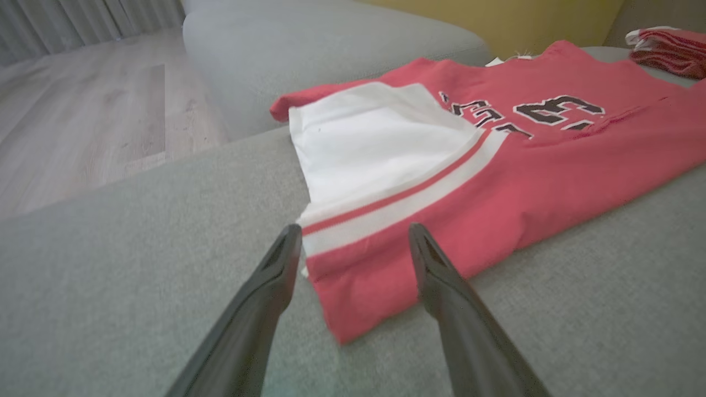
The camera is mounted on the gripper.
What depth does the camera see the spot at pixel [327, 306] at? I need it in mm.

109 mm

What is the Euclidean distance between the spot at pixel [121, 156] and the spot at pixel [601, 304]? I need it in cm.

124.8 cm

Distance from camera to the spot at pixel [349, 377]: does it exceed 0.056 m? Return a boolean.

true

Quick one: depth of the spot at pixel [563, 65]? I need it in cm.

31.5 cm

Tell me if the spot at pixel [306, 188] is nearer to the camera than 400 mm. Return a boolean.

true

